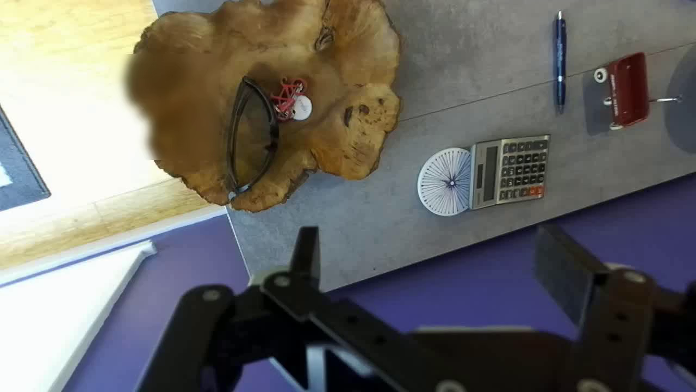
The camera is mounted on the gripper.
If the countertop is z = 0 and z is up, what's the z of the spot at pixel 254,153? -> 1.3 inches.
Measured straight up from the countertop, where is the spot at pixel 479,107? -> 0.0 inches.
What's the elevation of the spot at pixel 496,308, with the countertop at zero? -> 5.1 inches.
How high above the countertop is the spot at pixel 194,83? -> 1.1 inches.
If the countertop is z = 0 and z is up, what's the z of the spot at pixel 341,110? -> 0.8 inches.
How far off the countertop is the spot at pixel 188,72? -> 1.2 inches.
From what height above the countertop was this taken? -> 20.9 inches.
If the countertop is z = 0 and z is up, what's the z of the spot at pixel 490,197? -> 0.7 inches.
